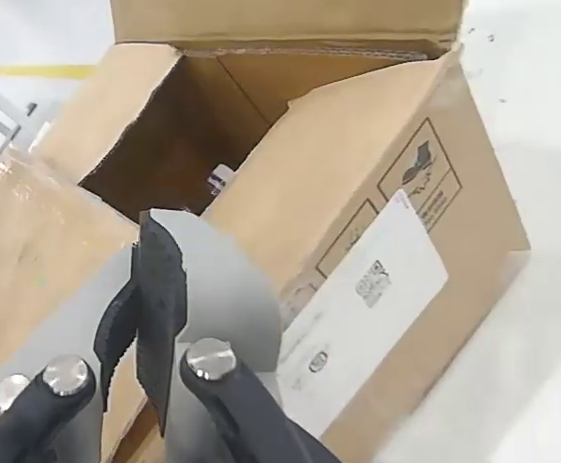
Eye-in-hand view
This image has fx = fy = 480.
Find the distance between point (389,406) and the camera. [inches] 10.7 inches.
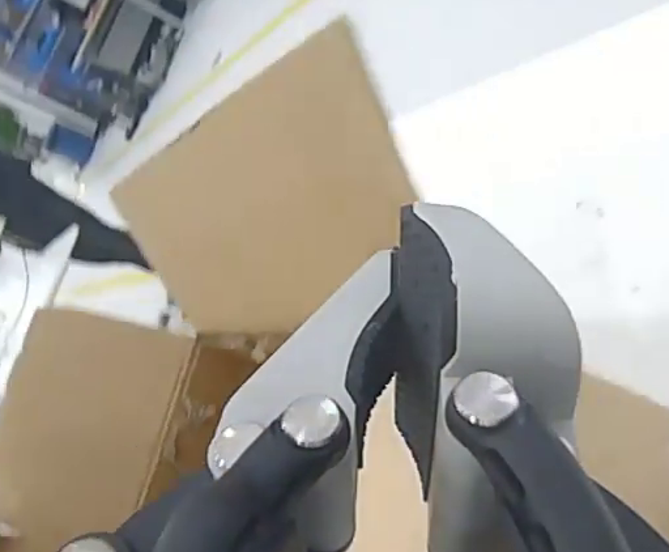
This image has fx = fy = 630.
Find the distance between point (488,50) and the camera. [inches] 65.6 inches.
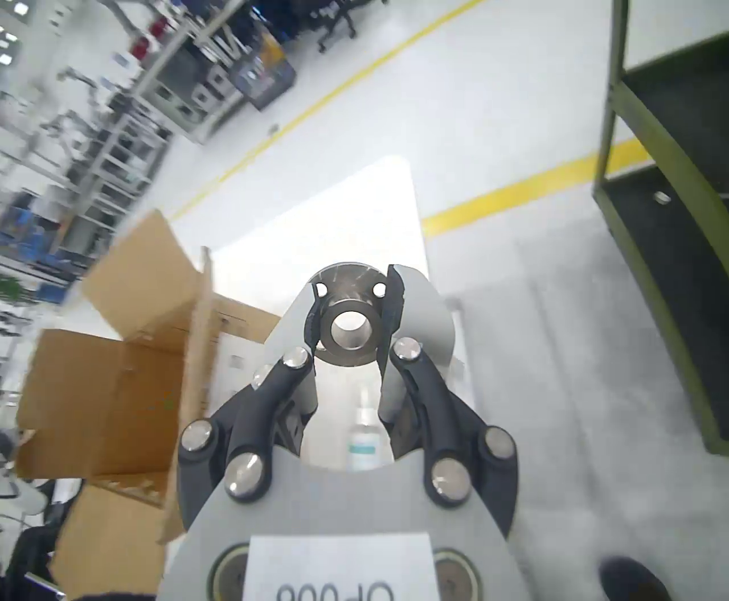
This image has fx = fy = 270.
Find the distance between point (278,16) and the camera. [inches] 99.6 inches.
